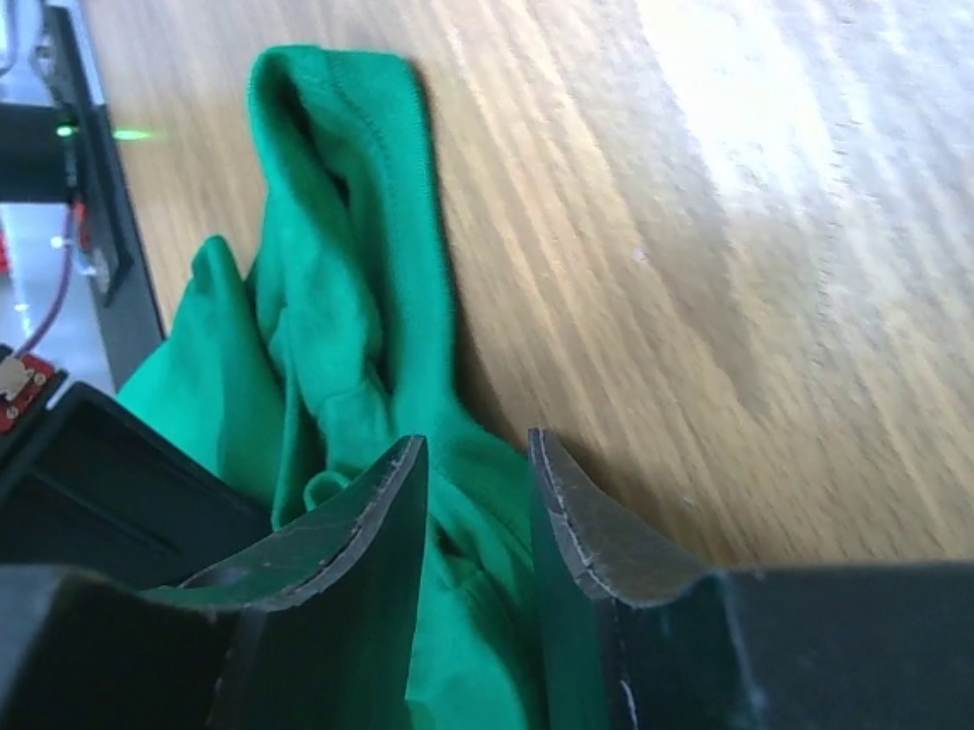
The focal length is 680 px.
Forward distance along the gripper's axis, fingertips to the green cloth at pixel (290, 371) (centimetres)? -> about 4.4cm
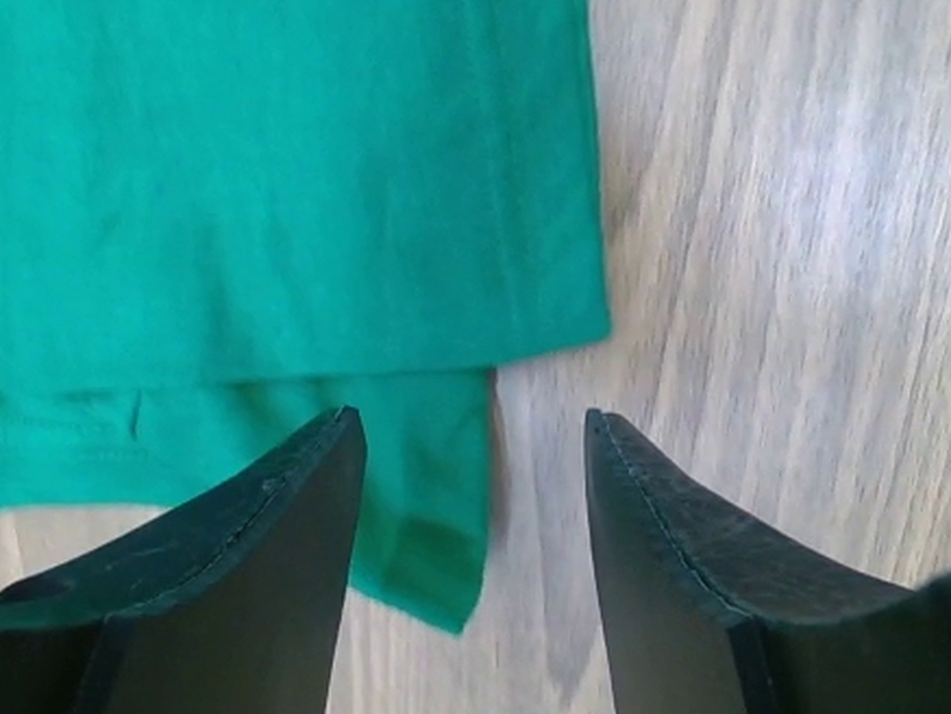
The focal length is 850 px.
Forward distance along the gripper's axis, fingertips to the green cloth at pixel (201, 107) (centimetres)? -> about 6.5cm
